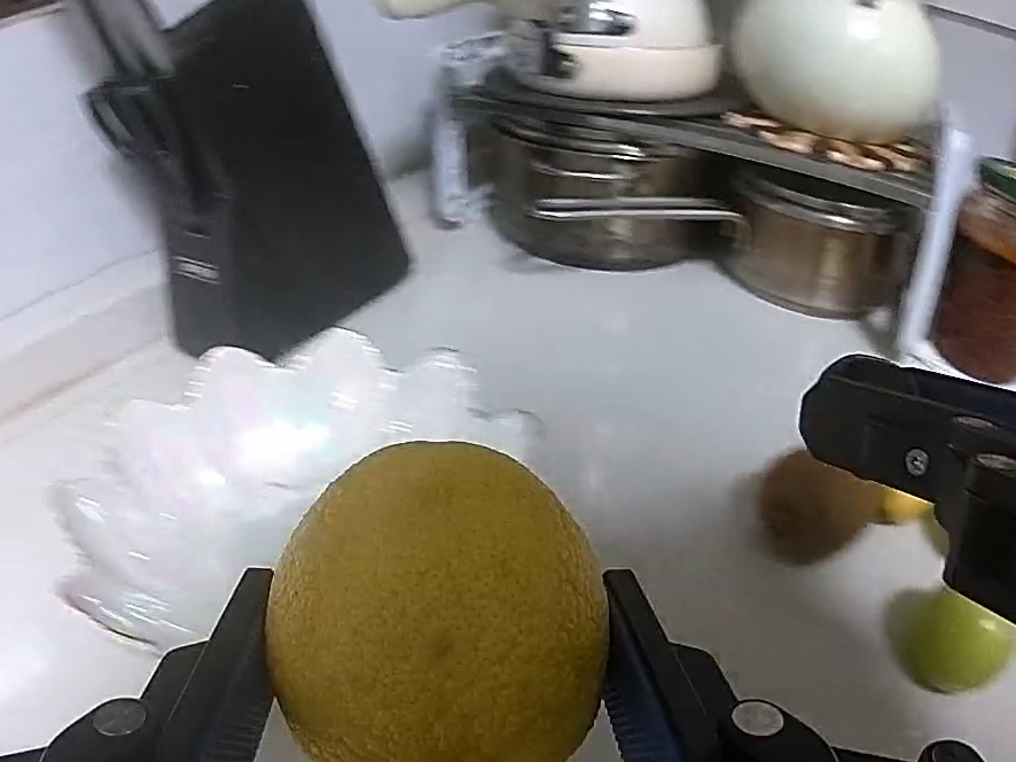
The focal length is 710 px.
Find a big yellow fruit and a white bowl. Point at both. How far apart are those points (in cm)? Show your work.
Big yellow fruit: pixel (435, 606), depth ≈ 8.8 cm
White bowl: pixel (205, 487), depth ≈ 32.4 cm
Difference in the image plane ≈ 11.1 cm
Depth difference = 32.4 - 8.8 = 23.6 cm
Distance = sqrt(difference in the image plane^2 + depth difference^2) = sqrt(11.1^2 + 23.6^2) = 26.1 cm
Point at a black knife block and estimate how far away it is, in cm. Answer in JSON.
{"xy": [257, 165], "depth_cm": 38.0}
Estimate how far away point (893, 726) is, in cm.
21.7
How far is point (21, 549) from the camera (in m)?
0.323
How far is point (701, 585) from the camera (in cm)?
28.9
